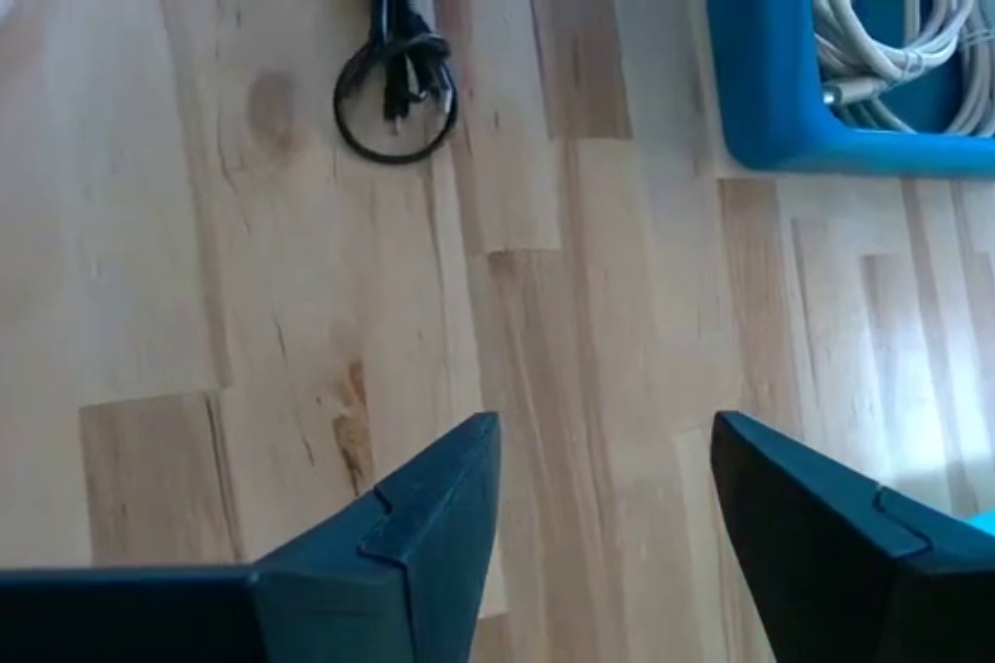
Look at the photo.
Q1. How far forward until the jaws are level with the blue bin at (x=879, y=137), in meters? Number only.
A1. 0.169

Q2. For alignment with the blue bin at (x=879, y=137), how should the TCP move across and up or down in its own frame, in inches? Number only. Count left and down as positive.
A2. -4.9, -1.8

